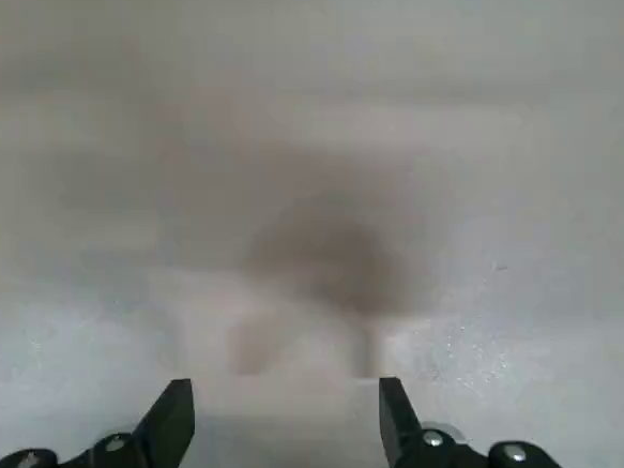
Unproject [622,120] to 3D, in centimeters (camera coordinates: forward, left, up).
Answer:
(14.1, -10.6, 3.9)

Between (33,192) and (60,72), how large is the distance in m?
0.05

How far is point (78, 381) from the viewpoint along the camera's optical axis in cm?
17.1

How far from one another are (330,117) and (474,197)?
59mm

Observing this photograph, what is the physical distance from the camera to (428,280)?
156mm

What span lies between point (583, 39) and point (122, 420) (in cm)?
22.5

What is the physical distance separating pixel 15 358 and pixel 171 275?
78mm

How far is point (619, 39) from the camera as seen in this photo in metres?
0.14

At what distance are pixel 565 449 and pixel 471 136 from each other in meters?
0.13

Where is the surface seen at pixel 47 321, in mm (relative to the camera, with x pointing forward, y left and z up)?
(167, 108, -36)

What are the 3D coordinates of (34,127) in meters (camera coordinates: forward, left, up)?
(0.152, 0.102, 0.039)

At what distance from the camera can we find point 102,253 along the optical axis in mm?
160

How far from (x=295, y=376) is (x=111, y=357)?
2.99 inches

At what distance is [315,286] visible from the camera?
15.9 cm

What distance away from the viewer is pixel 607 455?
0.17m

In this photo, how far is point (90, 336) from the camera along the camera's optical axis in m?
0.17

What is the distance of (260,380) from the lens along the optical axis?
0.546ft

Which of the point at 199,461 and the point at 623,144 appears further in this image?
the point at 199,461

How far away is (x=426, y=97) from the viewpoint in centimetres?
14.3

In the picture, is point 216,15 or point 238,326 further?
point 238,326
